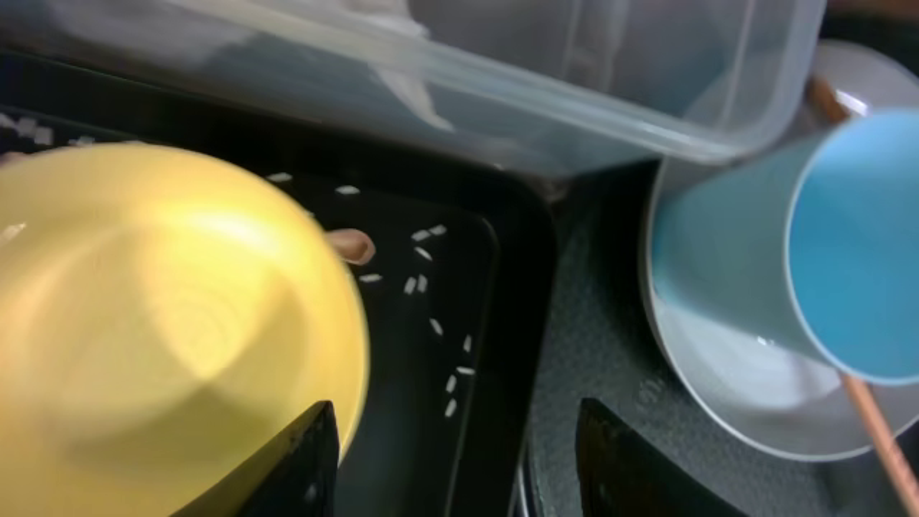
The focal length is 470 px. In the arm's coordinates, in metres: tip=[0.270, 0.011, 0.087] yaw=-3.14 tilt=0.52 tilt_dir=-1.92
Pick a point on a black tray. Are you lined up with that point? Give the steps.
Black tray: at (428, 466)
Spot straight below the gripper: (410, 349)
Offset right in the image ≈ 0.008 m
Offset up in the image ≈ -0.049 m
Image right, in the arm's axes = (cos(yaw), sin(yaw)) = (cos(-3.14), sin(-3.14)) = (-1.000, -0.002)
Image up, in the arm's axes = (-sin(yaw), cos(yaw)) = (0.002, -1.000)
Move = offset right · image right + offset up · image up = 0.008 · (-1.000, -0.002) + (-0.049) · (0.002, -1.000) = (-0.008, 0.049) m
Goal = tip + move = (0.270, 0.011) + (-0.008, 0.049) = (0.262, 0.060) m
Distance to move = √((-0.008)² + 0.049²) = 0.050 m
Lined up (within 0.02 m)? 0.050 ≥ 0.02, so no
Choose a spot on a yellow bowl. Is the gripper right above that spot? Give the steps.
Yellow bowl: at (183, 328)
Spot straight below the gripper: (410, 349)
Offset right in the image ≈ -0.084 m
Offset up in the image ≈ 0.010 m
Image right, in the arm's axes = (cos(yaw), sin(yaw)) = (cos(-3.14), sin(-3.14)) = (-1.000, -0.002)
Image up, in the arm's axes = (-sin(yaw), cos(yaw)) = (0.002, -1.000)
Move = offset right · image right + offset up · image up = -0.084 · (-1.000, -0.002) + 0.010 · (0.002, -1.000) = (0.084, -0.010) m
Goal = tip + move = (0.270, 0.011) + (0.084, -0.010) = (0.354, 0.001) m
Distance to move = √(0.084² + (-0.010)²) = 0.085 m
Lined up (within 0.02 m)? 0.085 ≥ 0.02, so no
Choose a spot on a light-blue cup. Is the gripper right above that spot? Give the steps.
Light-blue cup: at (786, 252)
Spot straight below the gripper: (410, 349)
Offset right in the image ≈ 0.094 m
Offset up in the image ≈ 0.038 m
Image right, in the arm's axes = (cos(yaw), sin(yaw)) = (cos(-3.14), sin(-3.14)) = (-1.000, -0.002)
Image up, in the arm's axes = (-sin(yaw), cos(yaw)) = (0.002, -1.000)
Move = offset right · image right + offset up · image up = 0.094 · (-1.000, -0.002) + 0.038 · (0.002, -1.000) = (-0.094, -0.038) m
Goal = tip + move = (0.270, 0.011) + (-0.094, -0.038) = (0.176, -0.027) m
Distance to move = √((-0.094)² + (-0.038)²) = 0.101 m
Lined up (within 0.02 m)? 0.101 ≥ 0.02, so no
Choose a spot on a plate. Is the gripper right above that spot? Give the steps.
Plate: at (770, 394)
Spot straight below the gripper: (410, 349)
Offset right in the image ≈ 0.174 m
Offset up in the image ≈ -0.025 m
Image right, in the arm's axes = (cos(yaw), sin(yaw)) = (cos(-3.14), sin(-3.14)) = (-1.000, -0.002)
Image up, in the arm's axes = (-sin(yaw), cos(yaw)) = (0.002, -1.000)
Move = offset right · image right + offset up · image up = 0.174 · (-1.000, -0.002) + (-0.025) · (0.002, -1.000) = (-0.174, 0.025) m
Goal = tip + move = (0.270, 0.011) + (-0.174, 0.025) = (0.096, 0.036) m
Distance to move = √((-0.174)² + 0.025²) = 0.176 m
Lined up (within 0.02 m)? 0.176 ≥ 0.02, so no
